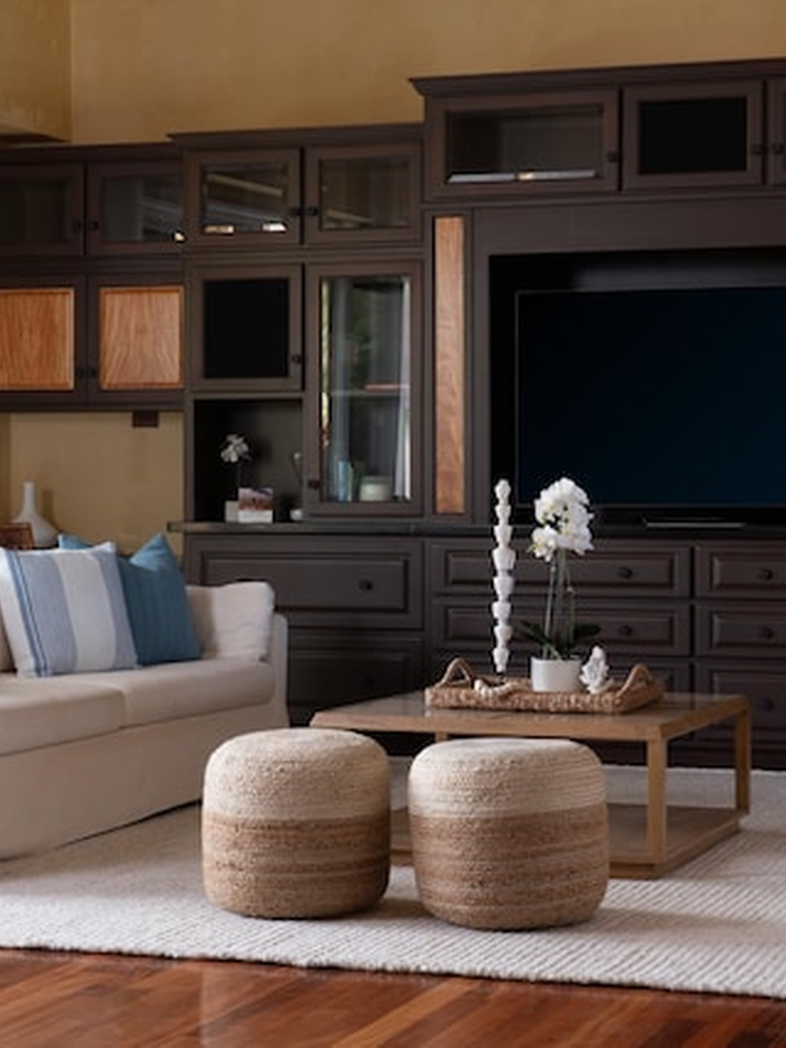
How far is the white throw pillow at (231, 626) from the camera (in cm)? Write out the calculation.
Edges: (189, 602), (275, 602)
Physical size ≈ 26.9 cm
Size in pixels = 275 − 189 = 86 px
Focal length ≈ 2220 px
Depth = focal length × physical size ÷ size in pixels = 2220 × 26.9 ÷ 86 = 694.4 cm
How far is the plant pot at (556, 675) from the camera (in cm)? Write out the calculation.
Edges: (529, 675), (581, 675)
Physical size ≈ 13.2 cm
Size in pixels = 581 − 529 = 52 px
Depth = focal length × physical size ÷ size in pixels = 2220 × 13.2 ÷ 52 = 563.5 cm
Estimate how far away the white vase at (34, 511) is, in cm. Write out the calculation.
Edges: (23, 482), (52, 545)
Physical size ≈ 26.5 cm
Size in pixels = √((52 − 23)² + (545 − 482)²) = 69 px
Depth = focal length × physical size ÷ size in pixels = 2220 × 26.5 ÷ 69 = 852.6 cm
